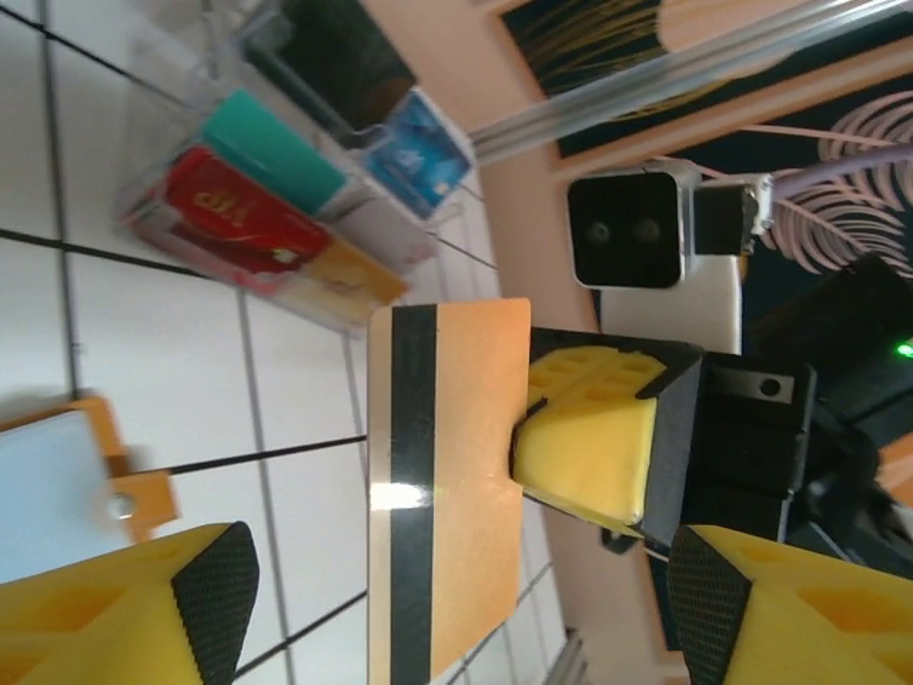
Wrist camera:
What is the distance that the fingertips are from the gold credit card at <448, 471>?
3 centimeters.
